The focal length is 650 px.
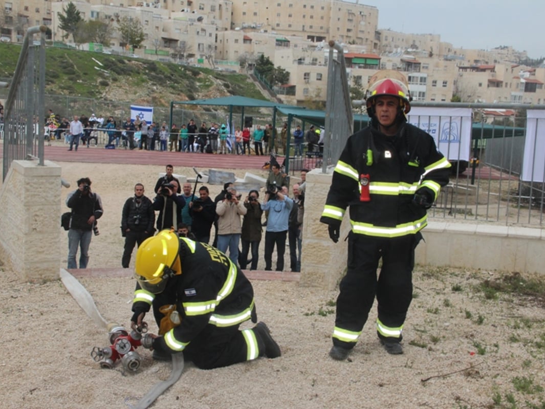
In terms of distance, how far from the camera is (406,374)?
4.73 metres

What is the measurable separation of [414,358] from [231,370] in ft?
4.69

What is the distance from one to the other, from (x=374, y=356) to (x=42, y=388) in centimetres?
246

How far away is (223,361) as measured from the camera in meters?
4.81

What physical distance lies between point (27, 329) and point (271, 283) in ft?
9.06

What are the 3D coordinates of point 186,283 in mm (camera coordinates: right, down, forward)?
(-609, 561, 4604)

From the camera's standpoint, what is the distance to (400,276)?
4997 mm

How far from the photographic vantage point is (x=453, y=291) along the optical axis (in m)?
6.99

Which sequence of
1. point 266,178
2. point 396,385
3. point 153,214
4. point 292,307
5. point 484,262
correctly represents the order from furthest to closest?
1. point 266,178
2. point 153,214
3. point 484,262
4. point 292,307
5. point 396,385

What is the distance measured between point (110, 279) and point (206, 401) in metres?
3.33

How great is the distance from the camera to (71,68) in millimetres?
75632

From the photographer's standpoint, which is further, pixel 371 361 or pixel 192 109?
pixel 192 109

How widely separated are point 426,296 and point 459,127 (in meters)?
2.88

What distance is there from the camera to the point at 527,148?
338 inches

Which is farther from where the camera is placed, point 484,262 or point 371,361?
point 484,262

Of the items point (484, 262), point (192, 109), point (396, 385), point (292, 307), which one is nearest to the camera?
point (396, 385)

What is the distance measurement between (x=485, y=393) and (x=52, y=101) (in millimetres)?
34782

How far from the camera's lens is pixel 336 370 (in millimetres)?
4778

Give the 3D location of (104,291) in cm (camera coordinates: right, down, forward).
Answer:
(-176, 91, 680)

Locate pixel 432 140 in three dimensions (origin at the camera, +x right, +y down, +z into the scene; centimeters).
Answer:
(123, -49, 503)

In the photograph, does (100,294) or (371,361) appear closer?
(371,361)

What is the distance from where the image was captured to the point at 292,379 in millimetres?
4632

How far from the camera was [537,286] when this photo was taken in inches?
275
